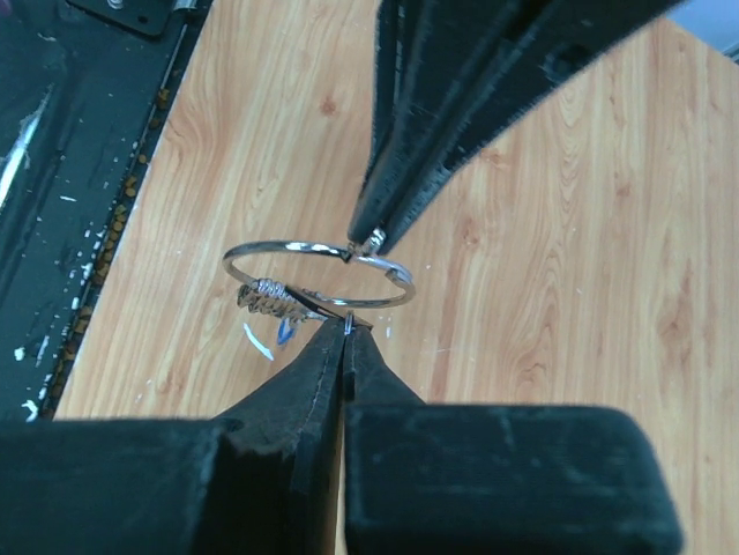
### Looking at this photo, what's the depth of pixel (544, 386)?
460 millimetres

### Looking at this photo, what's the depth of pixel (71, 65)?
344 millimetres

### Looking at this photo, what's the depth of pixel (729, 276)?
606 millimetres

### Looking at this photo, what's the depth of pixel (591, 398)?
480 millimetres

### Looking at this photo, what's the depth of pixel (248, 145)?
390 millimetres

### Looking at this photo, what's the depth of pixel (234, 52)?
401 millimetres

